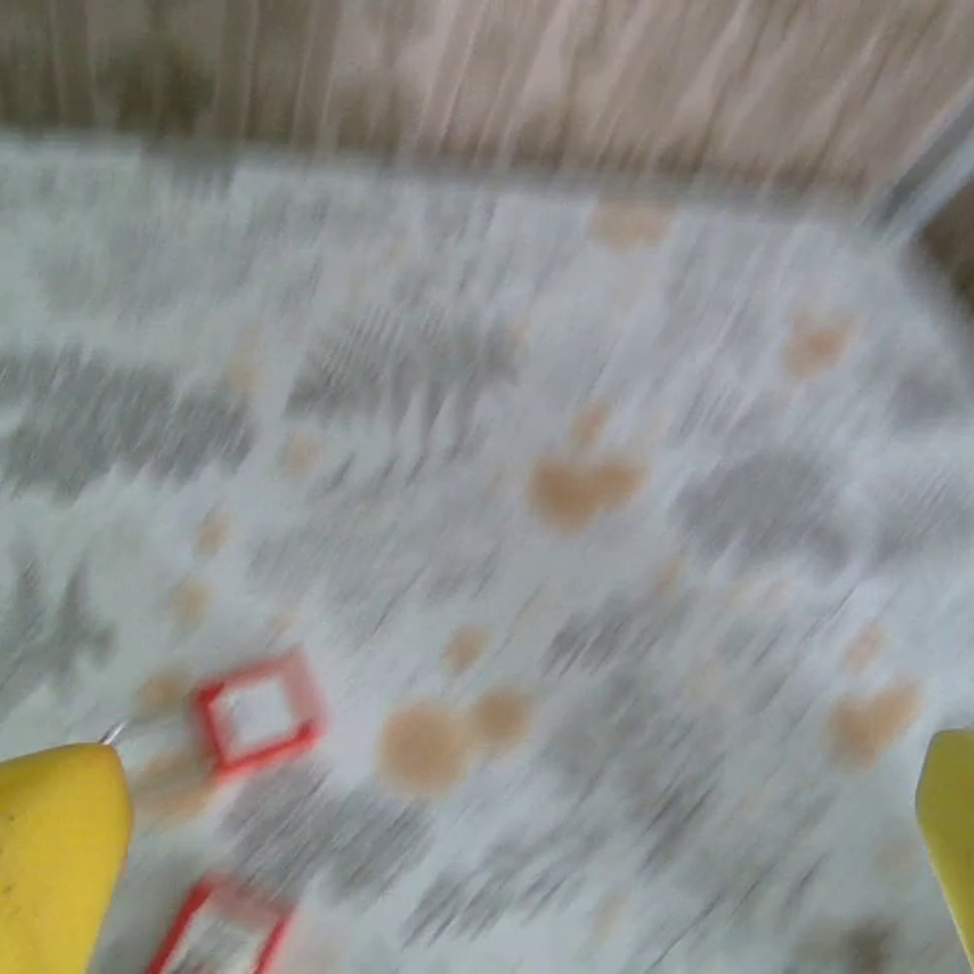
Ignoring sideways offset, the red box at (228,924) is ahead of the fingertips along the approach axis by 120 mm.
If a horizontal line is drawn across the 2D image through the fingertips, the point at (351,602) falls above it.
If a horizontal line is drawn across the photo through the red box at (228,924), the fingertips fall above it.
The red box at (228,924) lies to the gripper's left.
